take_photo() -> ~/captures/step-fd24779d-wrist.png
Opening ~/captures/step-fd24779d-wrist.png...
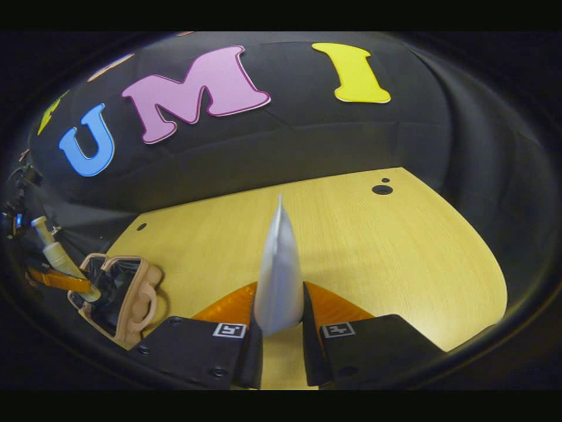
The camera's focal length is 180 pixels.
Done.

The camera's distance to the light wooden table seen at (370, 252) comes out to 10.5 in.
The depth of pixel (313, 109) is 14.5 in.
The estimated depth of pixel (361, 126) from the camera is 15.8 in.
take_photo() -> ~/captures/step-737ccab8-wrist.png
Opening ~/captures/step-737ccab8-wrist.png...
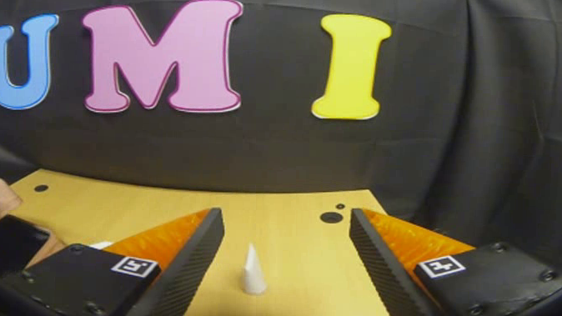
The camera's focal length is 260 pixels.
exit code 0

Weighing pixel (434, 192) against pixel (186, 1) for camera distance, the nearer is pixel (186, 1).
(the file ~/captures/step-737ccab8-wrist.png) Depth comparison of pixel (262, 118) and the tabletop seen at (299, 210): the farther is the tabletop seen at (299, 210).
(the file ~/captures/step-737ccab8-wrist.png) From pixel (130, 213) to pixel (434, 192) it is 35.9 in.
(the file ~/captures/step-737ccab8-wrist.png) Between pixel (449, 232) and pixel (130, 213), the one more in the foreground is pixel (130, 213).
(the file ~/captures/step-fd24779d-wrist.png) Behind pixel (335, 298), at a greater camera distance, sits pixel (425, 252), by 4.7 in.
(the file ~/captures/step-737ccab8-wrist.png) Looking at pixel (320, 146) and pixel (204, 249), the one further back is pixel (320, 146).
